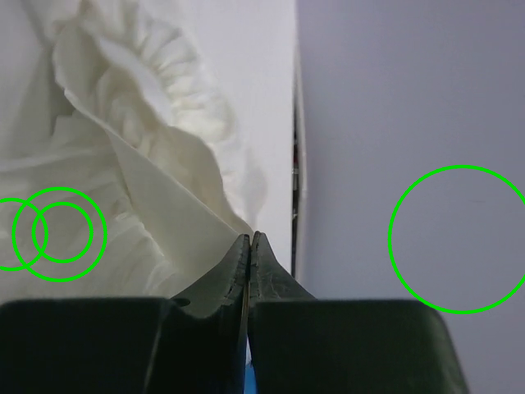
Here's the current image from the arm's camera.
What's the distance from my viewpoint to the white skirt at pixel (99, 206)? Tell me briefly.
Maybe 0.253 metres.

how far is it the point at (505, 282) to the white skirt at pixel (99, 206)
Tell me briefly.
It comes to 0.610 metres.

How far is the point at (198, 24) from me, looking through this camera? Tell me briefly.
Roughly 0.419 metres from the viewpoint.

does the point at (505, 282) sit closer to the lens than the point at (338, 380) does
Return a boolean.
False

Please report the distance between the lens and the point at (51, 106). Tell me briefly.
Approximately 0.254 metres.

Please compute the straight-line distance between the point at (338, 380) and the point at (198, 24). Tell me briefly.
About 0.469 metres.

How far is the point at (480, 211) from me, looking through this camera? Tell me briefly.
The depth is 0.548 metres.

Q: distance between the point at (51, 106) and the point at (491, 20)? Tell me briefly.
roughly 0.655 metres

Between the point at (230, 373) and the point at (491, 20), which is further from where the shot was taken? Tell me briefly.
Looks like the point at (491, 20).

